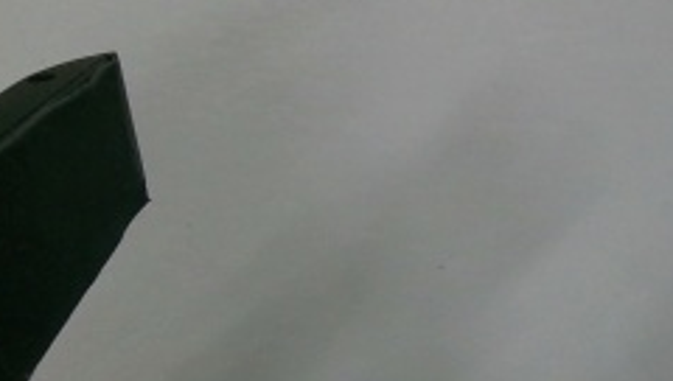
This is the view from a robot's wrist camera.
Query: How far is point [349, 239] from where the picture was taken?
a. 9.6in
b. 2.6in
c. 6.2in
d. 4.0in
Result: c. 6.2in
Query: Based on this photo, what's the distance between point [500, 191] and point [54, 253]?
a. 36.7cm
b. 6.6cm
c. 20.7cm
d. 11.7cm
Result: d. 11.7cm
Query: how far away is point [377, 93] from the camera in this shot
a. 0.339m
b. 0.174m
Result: b. 0.174m
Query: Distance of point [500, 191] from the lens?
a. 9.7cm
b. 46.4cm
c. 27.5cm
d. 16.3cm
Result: d. 16.3cm
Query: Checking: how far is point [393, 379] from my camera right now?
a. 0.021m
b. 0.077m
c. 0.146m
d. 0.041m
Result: c. 0.146m
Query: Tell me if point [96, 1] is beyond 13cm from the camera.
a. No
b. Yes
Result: b. Yes
